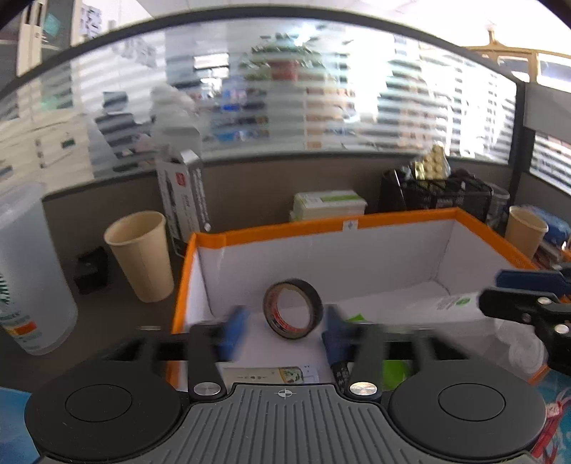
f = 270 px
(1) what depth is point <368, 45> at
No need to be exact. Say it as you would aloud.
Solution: twenty-nine centimetres
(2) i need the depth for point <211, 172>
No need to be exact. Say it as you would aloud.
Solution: thirty-five centimetres
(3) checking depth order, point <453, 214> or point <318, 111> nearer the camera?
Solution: point <453, 214>
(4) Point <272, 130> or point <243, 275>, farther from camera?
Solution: point <272, 130>
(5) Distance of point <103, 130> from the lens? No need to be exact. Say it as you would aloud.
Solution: twenty-eight centimetres
